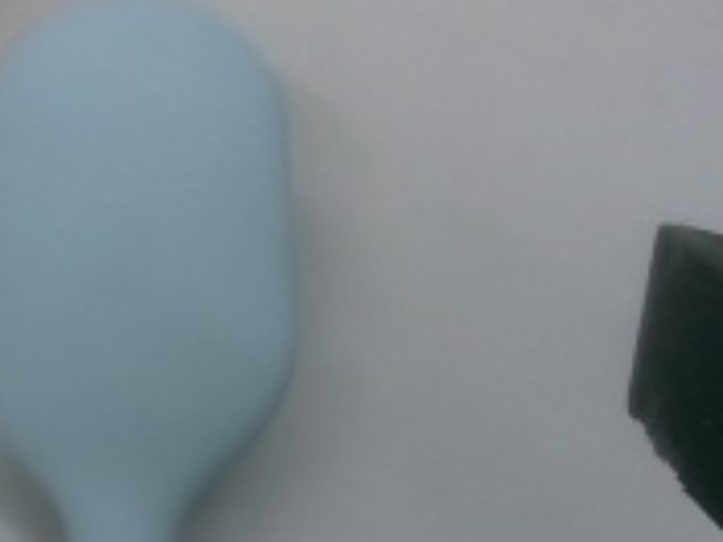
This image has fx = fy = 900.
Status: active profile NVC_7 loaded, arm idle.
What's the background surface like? plain, pale grey
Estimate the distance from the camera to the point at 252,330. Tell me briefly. Around 0.18 m.
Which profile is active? NVC_7
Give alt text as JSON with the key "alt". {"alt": "A light blue paddle-shaped object on a plain pale surface, with a dark gripper finger at the right edge"}
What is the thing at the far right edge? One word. gripper
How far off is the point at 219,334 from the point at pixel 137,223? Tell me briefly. The distance is about 0.03 m.
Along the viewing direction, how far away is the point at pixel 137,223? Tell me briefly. Its depth is about 0.18 m.
